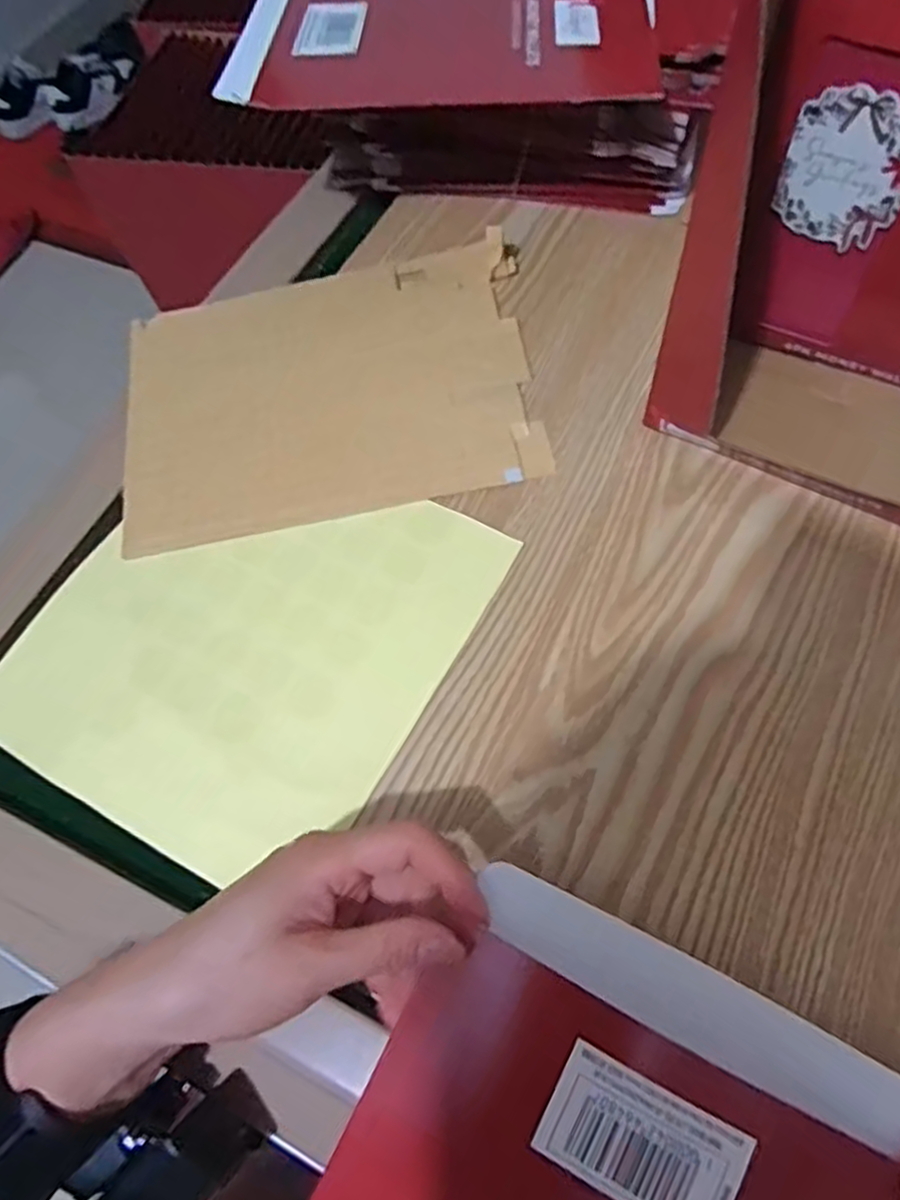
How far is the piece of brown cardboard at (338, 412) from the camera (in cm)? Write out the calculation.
Opposite edges: (126, 434), (526, 354)
Real size ≈ 24.6 cm
Apparent size = √((526 − 126)² + (434 − 354)²) = 408 px
Focal length ≈ 720 px
Depth = focal length × real size / apparent size = 720 × 24.6 / 408 = 43.4 cm
